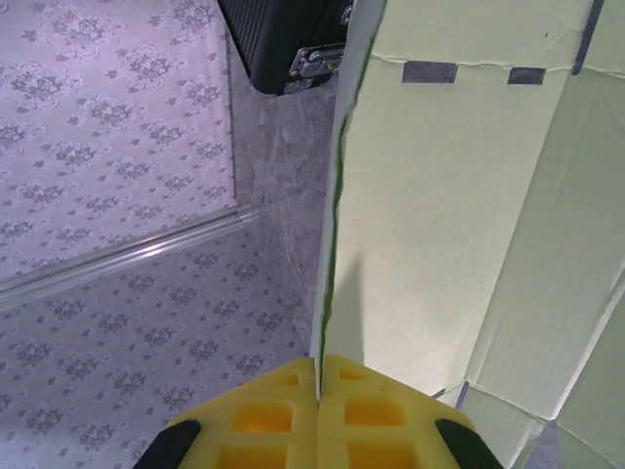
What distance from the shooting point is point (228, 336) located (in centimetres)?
70.8

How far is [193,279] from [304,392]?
72.8 cm

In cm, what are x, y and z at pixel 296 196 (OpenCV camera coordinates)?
(-2.1, -4.5, 45.4)

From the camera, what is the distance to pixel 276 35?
21.2cm

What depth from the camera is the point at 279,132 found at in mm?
433

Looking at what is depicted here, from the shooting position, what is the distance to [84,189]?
23.66 inches

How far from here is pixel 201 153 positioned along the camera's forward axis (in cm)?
65.9

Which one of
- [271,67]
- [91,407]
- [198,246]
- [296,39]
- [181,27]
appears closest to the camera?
[296,39]

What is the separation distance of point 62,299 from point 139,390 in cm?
23.4

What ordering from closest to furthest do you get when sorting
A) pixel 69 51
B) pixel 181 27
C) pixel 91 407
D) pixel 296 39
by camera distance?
1. pixel 296 39
2. pixel 69 51
3. pixel 181 27
4. pixel 91 407

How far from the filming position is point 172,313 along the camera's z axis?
2.356 ft

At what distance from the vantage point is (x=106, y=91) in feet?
1.61

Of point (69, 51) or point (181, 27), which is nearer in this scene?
point (69, 51)

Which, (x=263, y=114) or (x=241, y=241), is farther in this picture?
(x=241, y=241)

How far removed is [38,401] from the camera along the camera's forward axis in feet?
2.01

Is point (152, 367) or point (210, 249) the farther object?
point (210, 249)

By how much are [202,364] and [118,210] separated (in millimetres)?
312

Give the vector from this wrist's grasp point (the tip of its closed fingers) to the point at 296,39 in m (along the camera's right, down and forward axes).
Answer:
(-0.011, -0.145, 0.119)

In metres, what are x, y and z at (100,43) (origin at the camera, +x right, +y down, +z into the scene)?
(-0.250, -0.224, 0.442)

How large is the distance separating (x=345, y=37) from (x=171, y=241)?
651 millimetres

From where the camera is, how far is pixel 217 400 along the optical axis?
7.2cm

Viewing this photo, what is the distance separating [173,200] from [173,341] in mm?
260

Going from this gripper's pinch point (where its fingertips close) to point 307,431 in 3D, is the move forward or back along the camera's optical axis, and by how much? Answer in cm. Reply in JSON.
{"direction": "back", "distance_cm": 3.2}

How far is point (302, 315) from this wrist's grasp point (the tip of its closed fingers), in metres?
0.53

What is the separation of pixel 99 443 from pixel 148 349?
0.509ft

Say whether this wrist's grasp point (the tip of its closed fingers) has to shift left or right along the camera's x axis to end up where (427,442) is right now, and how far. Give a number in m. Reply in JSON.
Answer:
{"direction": "right", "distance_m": 0.016}

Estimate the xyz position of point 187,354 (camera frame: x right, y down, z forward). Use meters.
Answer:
(-0.226, 0.214, 0.682)
